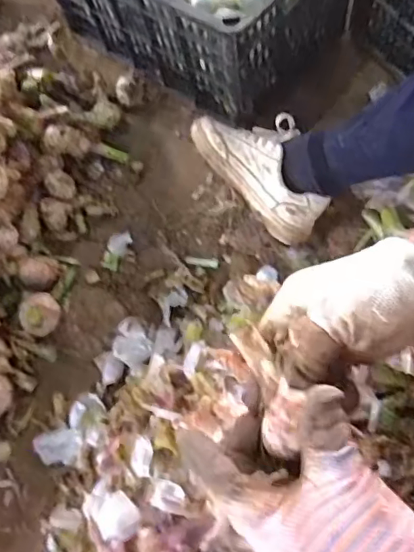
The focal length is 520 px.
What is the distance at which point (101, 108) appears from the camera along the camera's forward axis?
840mm

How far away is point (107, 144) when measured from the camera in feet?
2.761

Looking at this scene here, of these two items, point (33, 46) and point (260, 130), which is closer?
point (260, 130)

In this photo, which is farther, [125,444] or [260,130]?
[260,130]

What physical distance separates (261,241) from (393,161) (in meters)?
0.214

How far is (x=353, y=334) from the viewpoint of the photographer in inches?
12.30

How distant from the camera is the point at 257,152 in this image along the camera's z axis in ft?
2.341

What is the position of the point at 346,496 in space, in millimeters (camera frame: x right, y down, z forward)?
(74, 115, 279)

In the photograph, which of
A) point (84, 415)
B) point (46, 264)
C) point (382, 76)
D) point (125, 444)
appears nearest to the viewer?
point (125, 444)

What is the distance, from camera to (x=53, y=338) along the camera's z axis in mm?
744

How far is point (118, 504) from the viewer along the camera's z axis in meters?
0.564

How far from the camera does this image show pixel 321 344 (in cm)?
31.5

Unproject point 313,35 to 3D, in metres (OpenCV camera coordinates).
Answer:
(0.177, -0.397, 0.828)

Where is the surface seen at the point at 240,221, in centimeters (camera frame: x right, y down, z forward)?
(5.2, -8.5, 78.7)

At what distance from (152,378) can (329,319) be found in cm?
39.9

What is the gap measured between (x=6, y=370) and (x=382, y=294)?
21.65 inches

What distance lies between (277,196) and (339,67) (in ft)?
1.062

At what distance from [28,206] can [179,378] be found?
1.065 feet

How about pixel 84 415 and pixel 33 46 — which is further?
pixel 33 46

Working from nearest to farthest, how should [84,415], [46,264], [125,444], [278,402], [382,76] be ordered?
[278,402], [125,444], [84,415], [46,264], [382,76]

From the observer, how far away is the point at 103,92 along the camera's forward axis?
865 mm

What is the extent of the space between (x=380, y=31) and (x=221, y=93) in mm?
295

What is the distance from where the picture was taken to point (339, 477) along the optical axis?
0.934 ft
